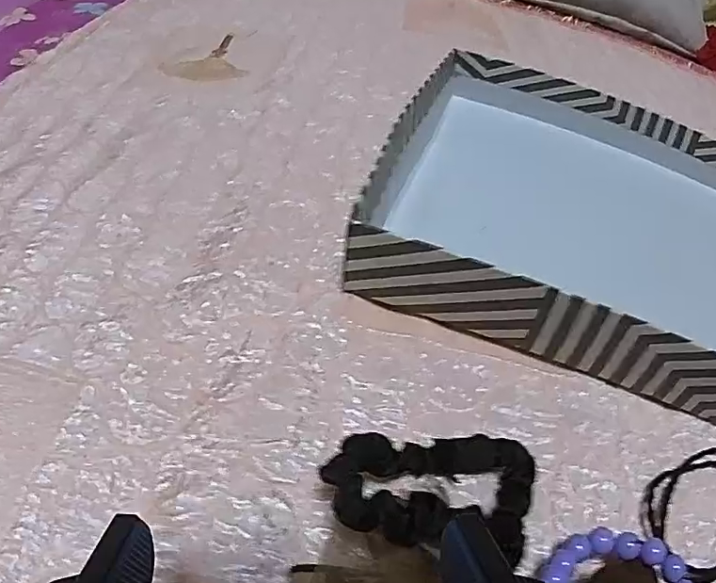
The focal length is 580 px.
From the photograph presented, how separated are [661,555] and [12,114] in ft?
1.456

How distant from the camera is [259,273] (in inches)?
9.71

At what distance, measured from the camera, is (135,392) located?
0.196 metres

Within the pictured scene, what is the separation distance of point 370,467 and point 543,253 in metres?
0.156

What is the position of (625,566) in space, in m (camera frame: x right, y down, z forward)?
(0.086, 0.081, 0.152)

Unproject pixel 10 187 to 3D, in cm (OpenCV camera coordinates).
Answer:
(-19.4, -6.6, 28.4)

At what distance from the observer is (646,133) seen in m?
0.357

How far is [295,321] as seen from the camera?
0.750 ft

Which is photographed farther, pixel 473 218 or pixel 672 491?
pixel 473 218

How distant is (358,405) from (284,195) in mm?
131

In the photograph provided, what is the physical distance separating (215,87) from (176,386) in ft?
0.845

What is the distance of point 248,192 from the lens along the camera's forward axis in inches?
11.44

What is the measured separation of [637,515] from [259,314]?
0.166 metres

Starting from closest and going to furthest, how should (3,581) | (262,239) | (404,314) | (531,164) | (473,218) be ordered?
(3,581)
(404,314)
(262,239)
(473,218)
(531,164)

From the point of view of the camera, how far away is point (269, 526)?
0.166 meters

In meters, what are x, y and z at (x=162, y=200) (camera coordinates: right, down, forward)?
(-0.098, -0.049, 0.282)

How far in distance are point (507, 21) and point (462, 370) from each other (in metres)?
0.499

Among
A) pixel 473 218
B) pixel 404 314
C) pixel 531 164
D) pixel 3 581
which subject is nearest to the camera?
pixel 3 581

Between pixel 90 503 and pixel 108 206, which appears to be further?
pixel 108 206

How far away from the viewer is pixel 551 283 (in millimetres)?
260

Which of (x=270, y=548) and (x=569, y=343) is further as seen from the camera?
(x=569, y=343)

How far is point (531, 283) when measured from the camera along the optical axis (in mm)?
203

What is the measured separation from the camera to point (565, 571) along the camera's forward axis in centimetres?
14.7
